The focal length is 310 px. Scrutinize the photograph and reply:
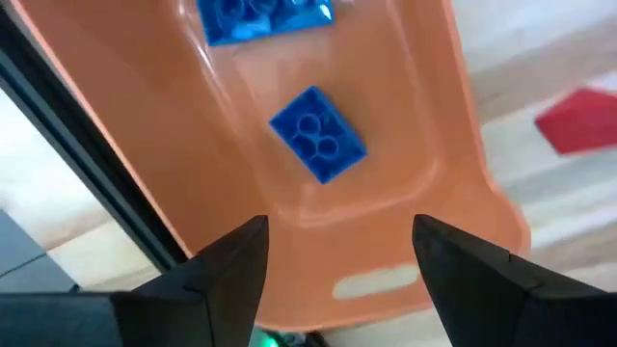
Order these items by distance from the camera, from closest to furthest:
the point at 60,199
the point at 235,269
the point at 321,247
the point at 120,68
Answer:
the point at 235,269, the point at 120,68, the point at 321,247, the point at 60,199

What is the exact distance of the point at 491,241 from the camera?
0.451 ft

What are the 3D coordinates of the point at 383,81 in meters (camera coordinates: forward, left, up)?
(0.176, -0.041, 0.053)

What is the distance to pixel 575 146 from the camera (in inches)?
7.16

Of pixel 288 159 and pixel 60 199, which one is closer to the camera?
pixel 288 159

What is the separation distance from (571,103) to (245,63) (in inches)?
7.19

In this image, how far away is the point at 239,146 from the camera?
193mm

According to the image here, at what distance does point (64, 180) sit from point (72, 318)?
0.816 feet

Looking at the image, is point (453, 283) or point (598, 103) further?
point (598, 103)

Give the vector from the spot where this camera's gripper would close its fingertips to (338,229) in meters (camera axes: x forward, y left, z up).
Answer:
(0.098, -0.008, -0.017)

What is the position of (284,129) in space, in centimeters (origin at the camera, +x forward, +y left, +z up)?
(17.9, 1.5, 2.6)

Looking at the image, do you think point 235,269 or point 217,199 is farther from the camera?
point 217,199

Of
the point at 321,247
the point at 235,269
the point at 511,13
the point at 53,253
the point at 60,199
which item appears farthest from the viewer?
the point at 53,253

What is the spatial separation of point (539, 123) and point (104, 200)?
0.953ft

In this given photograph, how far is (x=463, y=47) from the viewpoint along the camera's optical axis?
0.166 metres

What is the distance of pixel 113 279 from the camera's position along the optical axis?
26.5 cm

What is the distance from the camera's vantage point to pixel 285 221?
0.215 metres

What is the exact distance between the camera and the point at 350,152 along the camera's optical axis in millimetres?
182

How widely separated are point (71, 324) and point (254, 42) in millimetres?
163

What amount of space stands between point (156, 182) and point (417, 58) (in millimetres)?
146

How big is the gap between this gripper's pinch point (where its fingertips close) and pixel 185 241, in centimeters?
8.0

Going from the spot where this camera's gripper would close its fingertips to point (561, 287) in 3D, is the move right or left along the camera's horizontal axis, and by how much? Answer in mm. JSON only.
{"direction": "right", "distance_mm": 37}

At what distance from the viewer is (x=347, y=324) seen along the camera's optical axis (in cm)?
15.0

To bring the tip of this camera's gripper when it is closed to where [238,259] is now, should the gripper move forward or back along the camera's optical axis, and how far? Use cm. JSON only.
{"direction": "back", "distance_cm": 3.5}

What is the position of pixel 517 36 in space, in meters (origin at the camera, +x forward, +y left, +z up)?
(0.160, -0.107, 0.073)

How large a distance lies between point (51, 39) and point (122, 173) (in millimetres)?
128

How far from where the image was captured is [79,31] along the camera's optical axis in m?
0.122
